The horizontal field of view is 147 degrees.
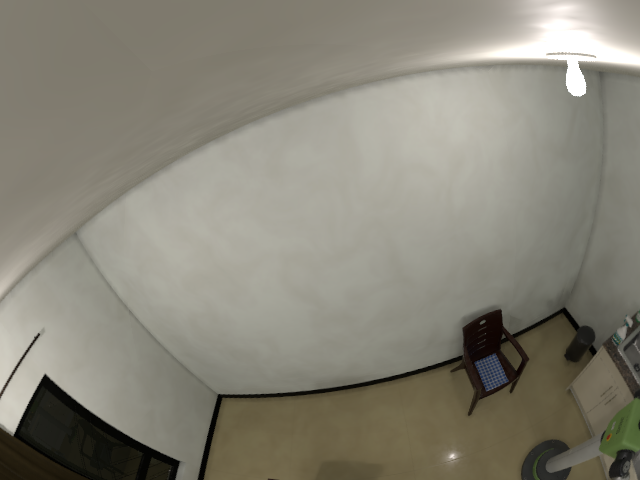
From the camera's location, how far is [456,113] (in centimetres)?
107.5

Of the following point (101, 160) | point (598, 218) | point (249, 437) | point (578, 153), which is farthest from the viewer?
point (249, 437)

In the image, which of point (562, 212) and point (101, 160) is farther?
point (562, 212)

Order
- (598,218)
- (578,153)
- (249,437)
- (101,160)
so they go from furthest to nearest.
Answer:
(249,437) > (598,218) > (578,153) > (101,160)

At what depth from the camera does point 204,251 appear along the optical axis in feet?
5.03

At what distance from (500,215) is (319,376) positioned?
86.36 inches

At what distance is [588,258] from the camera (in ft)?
4.82

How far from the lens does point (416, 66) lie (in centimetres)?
60.7

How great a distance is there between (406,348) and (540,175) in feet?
5.99

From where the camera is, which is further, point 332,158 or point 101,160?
point 332,158

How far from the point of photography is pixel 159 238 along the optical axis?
1.49m

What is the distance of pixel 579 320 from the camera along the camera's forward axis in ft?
5.34

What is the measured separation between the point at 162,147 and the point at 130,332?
92.73 inches

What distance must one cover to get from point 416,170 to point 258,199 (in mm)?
888

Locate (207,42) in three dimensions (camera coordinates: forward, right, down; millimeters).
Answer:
(93, -59, -104)

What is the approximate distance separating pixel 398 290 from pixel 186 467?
2910 millimetres

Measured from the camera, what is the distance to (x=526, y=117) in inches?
40.32

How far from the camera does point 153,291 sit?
175.2 centimetres

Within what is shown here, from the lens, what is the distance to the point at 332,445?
1907 mm

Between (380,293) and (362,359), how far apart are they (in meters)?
0.86

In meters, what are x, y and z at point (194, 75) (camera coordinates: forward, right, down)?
(0.134, -0.089, -0.117)

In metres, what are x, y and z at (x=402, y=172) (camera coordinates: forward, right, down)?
(1.261, 0.445, -0.364)

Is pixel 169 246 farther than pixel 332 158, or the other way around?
pixel 169 246
